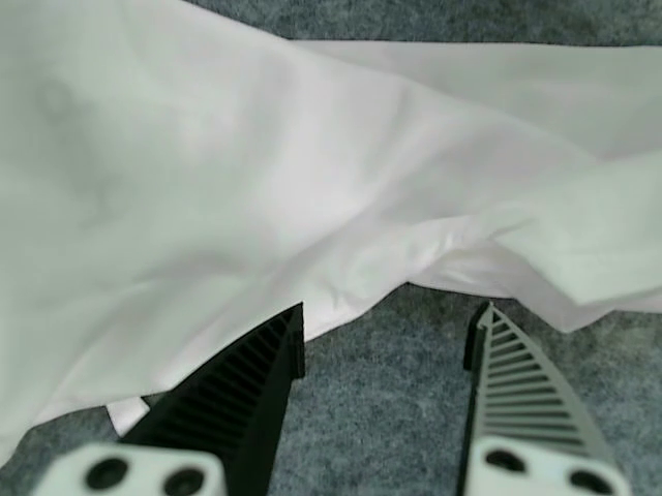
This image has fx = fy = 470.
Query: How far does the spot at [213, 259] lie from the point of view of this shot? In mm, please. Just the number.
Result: 163
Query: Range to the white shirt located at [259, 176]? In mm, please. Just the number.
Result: 166
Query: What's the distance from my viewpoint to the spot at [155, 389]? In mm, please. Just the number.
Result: 155
